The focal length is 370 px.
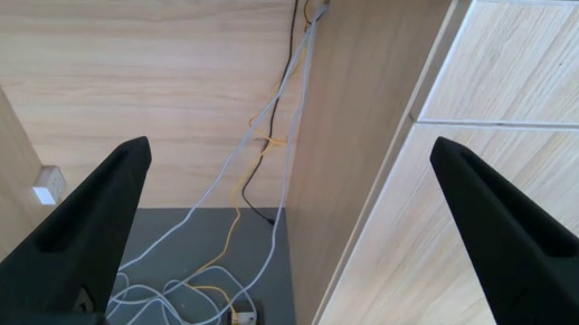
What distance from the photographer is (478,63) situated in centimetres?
31.7

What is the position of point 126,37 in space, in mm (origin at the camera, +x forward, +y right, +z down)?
(809, -356, -274)

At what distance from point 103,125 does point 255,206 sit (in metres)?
0.532

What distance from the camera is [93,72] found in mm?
860

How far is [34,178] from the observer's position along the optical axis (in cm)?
99.8

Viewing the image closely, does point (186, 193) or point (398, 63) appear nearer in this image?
point (398, 63)

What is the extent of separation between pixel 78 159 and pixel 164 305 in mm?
483

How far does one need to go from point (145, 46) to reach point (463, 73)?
0.710 metres

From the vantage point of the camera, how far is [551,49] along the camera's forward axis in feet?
1.031

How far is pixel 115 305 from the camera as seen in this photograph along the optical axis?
104.2 cm

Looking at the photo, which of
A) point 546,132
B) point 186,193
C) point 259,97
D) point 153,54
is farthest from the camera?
point 186,193

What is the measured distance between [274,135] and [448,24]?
2.448ft

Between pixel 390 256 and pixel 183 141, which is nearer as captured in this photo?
pixel 390 256

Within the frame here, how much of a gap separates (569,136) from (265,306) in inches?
33.93

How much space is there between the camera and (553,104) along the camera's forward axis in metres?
0.358

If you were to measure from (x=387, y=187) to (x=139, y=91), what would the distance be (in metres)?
0.702

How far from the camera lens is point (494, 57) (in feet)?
1.033

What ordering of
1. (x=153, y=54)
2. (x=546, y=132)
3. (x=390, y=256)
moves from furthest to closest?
(x=153, y=54) > (x=390, y=256) > (x=546, y=132)

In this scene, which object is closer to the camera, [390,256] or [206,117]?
[390,256]

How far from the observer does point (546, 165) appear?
423mm

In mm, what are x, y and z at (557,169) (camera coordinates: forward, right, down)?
(430, 292, 7)

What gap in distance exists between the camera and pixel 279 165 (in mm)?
1124

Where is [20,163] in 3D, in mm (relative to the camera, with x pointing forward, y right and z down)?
(934, -693, 3)
